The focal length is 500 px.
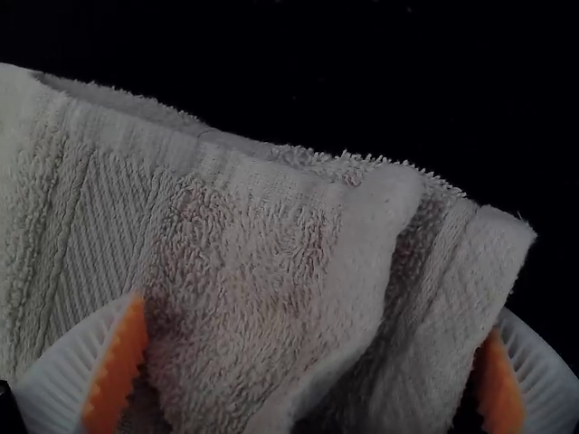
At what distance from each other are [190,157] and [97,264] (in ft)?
0.14

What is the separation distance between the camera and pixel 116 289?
0.14 meters

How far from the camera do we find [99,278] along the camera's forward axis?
138 millimetres

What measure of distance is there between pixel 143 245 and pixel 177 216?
0.01m

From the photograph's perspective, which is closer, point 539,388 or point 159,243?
point 539,388

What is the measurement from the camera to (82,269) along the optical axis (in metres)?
0.14

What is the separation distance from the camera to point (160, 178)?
13.7cm

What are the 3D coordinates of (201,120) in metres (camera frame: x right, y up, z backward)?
(-0.029, 0.032, -0.147)

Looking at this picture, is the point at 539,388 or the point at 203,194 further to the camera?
the point at 203,194

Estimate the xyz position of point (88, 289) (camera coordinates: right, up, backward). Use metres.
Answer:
(-0.063, -0.019, -0.138)

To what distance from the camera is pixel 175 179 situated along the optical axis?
5.37 inches

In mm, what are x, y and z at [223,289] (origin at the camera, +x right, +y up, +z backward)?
(-19, -17, -130)

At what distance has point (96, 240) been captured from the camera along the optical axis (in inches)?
5.46

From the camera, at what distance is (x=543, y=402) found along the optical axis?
8.7 centimetres

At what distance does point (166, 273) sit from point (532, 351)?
9.8 cm

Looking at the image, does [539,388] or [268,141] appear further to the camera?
[268,141]

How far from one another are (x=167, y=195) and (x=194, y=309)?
3.3cm

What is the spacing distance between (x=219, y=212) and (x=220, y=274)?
0.02 m

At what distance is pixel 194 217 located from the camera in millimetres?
135

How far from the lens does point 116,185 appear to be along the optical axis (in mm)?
138
